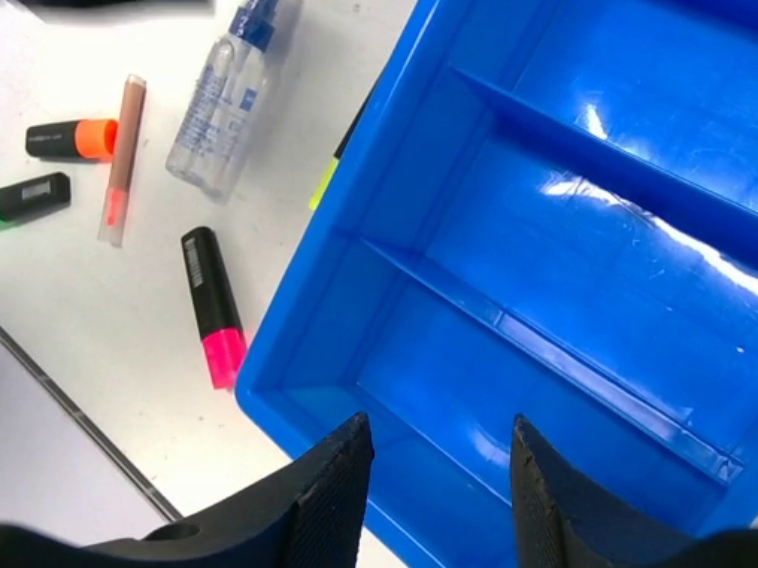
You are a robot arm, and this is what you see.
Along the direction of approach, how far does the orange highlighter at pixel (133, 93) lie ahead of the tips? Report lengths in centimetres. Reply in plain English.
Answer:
The axial distance from the jaws to the orange highlighter at pixel (133, 93) is 32 cm.
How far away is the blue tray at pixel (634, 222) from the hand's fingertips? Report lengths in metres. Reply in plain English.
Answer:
Distance from the claw tips to the blue tray at pixel (634, 222) is estimated at 0.17 m.
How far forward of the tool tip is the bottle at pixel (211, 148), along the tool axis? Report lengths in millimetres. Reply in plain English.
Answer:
The forward distance from the fingertips along the approach axis to the bottle at pixel (211, 148) is 245 mm.
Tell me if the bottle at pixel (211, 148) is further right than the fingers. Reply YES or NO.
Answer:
NO
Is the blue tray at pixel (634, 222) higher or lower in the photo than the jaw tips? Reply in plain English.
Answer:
The blue tray at pixel (634, 222) is higher in the photo.
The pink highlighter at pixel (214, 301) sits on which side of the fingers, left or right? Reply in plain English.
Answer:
For alignment with the pink highlighter at pixel (214, 301), the direction of travel is left.
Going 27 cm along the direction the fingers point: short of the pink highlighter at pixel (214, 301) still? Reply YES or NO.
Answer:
NO
